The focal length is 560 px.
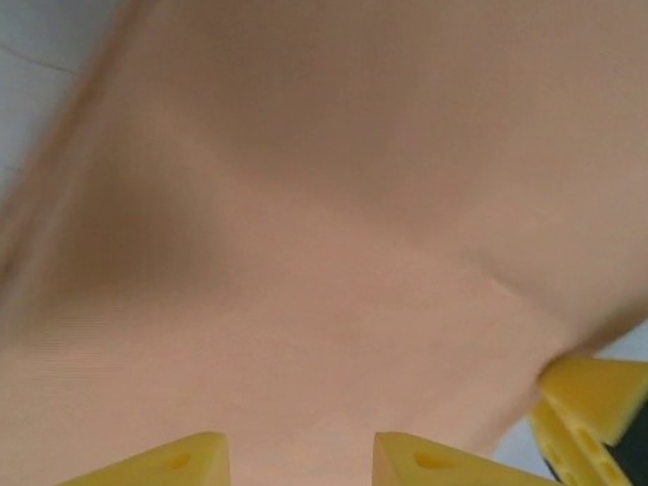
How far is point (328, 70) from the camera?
130 millimetres

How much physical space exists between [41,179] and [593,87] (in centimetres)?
16.5

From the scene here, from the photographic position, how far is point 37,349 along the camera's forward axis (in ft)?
0.431

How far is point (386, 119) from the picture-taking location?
5.66 inches

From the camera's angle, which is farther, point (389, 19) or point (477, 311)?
point (477, 311)

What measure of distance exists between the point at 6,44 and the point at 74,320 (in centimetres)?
6.4

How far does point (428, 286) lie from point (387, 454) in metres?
0.113

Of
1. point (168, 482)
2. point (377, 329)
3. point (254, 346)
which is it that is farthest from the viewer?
point (377, 329)

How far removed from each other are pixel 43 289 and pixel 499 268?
0.490ft

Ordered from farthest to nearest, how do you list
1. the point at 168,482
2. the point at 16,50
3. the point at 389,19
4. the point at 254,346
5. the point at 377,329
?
the point at 377,329 > the point at 254,346 > the point at 389,19 > the point at 16,50 > the point at 168,482

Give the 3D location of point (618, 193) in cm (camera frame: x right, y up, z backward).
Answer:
(11.2, 1.9, -21.7)

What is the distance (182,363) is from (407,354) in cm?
8.9

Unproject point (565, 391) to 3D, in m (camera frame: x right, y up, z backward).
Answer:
(0.089, -0.055, -0.209)

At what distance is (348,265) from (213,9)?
0.082 m

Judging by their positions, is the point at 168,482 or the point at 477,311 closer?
the point at 168,482

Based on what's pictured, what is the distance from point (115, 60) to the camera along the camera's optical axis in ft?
0.356

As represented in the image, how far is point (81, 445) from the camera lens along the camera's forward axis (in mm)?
151

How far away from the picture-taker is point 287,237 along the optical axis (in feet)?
0.488

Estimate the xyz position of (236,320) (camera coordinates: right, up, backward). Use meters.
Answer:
(-0.025, -0.022, -0.156)

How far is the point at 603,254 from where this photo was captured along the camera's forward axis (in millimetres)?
237

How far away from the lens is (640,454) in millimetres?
181

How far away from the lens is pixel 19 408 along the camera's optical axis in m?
0.136

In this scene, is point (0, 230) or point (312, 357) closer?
point (0, 230)
